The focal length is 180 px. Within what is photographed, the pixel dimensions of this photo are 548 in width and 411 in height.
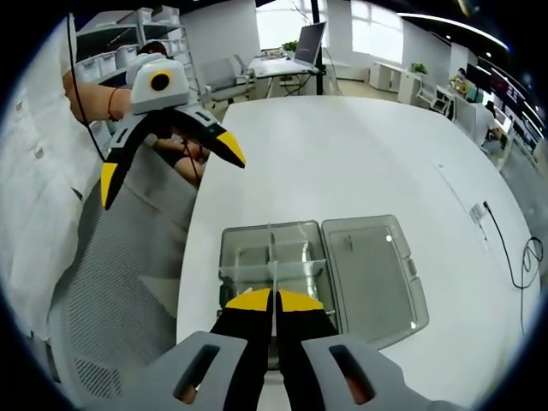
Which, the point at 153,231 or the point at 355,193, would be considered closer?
the point at 153,231

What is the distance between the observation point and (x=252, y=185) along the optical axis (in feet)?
1.077

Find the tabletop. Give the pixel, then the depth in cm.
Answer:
(342, 145), 38.6 cm

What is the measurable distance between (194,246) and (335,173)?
279mm

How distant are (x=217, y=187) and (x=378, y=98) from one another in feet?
12.947

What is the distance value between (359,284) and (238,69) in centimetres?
359.4

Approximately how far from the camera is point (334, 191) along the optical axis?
0.988 feet

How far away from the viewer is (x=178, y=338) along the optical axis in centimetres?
16.8

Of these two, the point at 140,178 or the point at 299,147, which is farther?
the point at 299,147

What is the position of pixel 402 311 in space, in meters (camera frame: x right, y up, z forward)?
(0.150, -0.120, 0.147)

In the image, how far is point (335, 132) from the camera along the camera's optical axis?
429mm

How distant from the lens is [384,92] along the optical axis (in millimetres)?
3074

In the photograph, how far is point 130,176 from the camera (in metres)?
0.215

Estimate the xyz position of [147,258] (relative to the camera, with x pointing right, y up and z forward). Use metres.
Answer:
(-0.188, -0.073, 0.213)

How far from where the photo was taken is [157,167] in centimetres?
25.9

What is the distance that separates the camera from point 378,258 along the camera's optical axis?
19.4 centimetres

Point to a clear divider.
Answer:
(272,270)

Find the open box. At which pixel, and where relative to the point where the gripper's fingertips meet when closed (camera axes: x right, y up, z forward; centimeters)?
(229, 248), offset (-6.1, 1.1, 9.8)

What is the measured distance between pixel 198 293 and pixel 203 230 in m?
0.103

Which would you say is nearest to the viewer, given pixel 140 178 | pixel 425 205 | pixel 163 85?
pixel 163 85
